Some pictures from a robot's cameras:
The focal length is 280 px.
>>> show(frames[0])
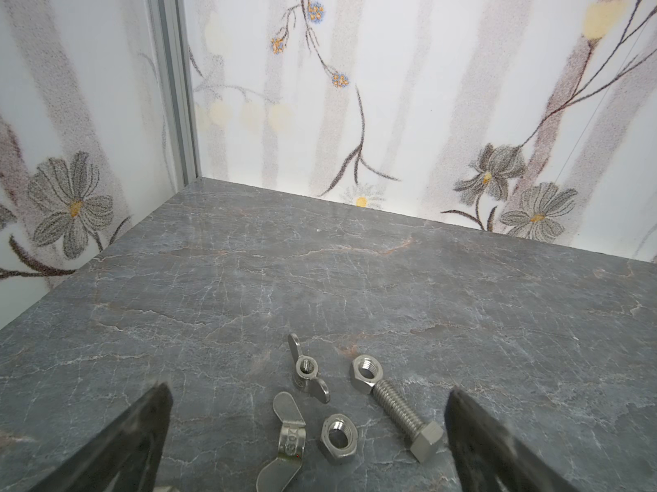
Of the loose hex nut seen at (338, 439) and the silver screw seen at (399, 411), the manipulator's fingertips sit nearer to the loose hex nut.
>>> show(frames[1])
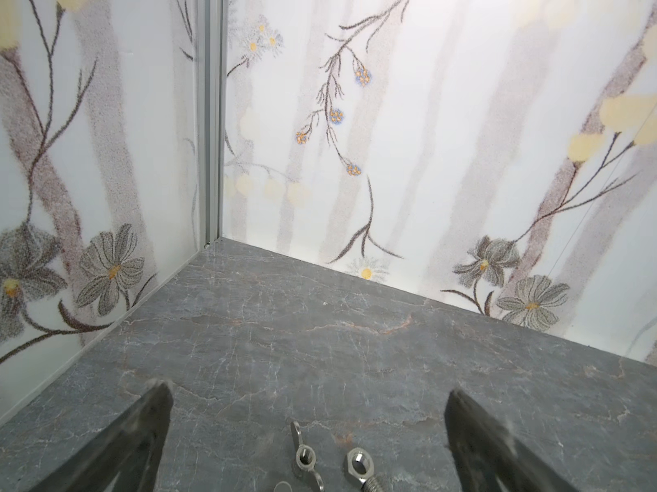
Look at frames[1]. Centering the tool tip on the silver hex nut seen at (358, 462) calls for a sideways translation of 5cm right.
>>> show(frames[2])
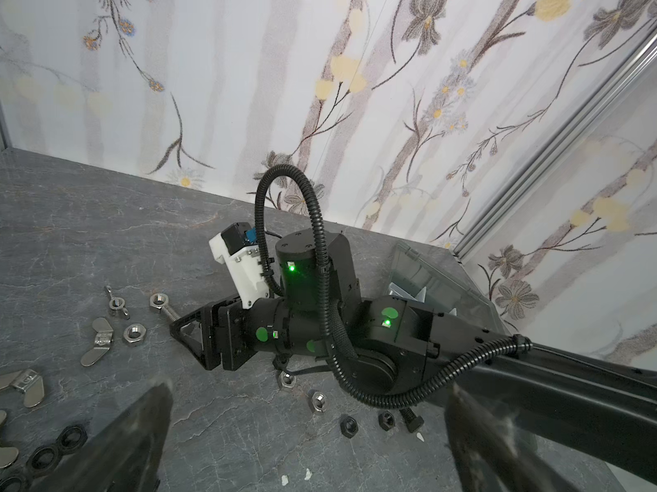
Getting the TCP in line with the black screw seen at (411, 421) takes 16cm right and 31cm down.
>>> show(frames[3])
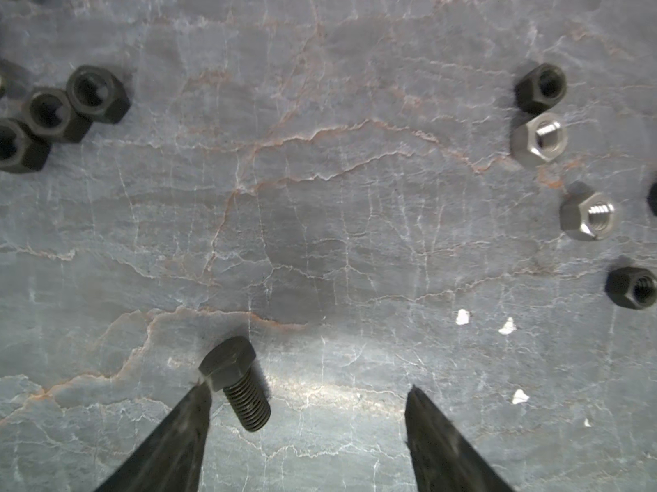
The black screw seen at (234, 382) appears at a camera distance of 13cm.
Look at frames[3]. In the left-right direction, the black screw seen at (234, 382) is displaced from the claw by 3cm left.
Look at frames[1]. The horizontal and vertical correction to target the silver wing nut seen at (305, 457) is 0cm left and 17cm down.
